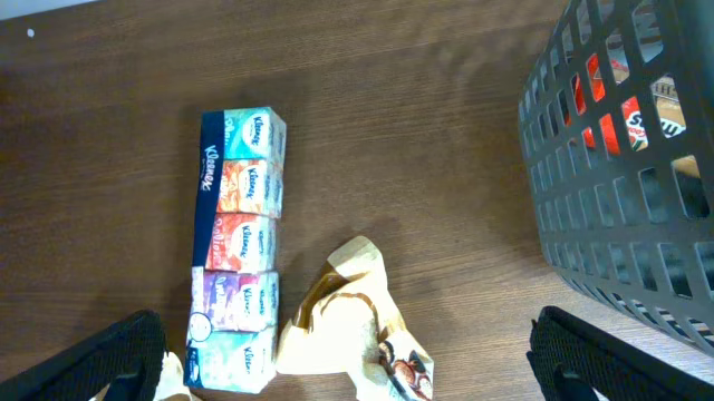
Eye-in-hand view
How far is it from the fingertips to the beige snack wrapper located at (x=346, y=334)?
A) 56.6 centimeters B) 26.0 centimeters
B) 26.0 centimeters
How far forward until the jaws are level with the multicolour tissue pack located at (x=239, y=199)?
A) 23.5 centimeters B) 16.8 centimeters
A) 23.5 centimeters
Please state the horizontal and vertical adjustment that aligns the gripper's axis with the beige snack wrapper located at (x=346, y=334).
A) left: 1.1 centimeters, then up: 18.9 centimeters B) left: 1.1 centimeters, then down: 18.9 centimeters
B) left: 1.1 centimeters, then down: 18.9 centimeters
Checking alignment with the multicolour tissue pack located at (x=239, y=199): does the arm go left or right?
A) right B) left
B) left
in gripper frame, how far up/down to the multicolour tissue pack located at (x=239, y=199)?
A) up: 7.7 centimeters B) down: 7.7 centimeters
B) down: 7.7 centimeters
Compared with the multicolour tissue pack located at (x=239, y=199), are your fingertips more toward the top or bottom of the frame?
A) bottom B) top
A) bottom
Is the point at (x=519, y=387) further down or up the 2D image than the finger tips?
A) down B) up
A) down
